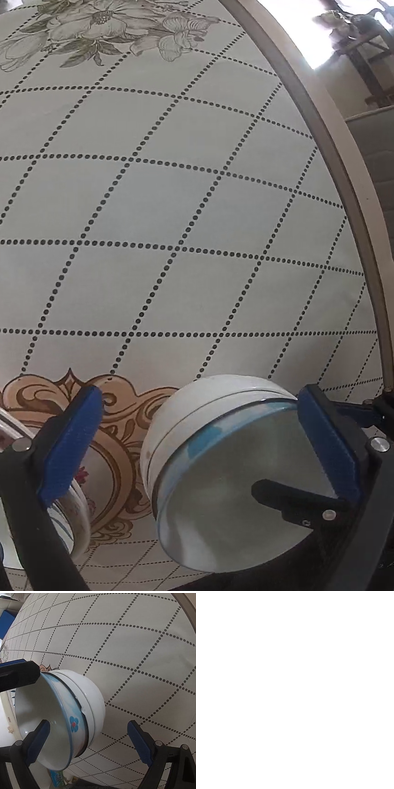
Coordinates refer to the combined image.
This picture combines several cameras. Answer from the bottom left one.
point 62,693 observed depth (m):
0.086
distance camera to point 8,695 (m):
0.467
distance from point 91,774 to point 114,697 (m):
0.239
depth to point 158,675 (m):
0.114
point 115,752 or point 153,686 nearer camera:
point 153,686
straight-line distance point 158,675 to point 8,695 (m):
0.707
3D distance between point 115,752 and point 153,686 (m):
0.131
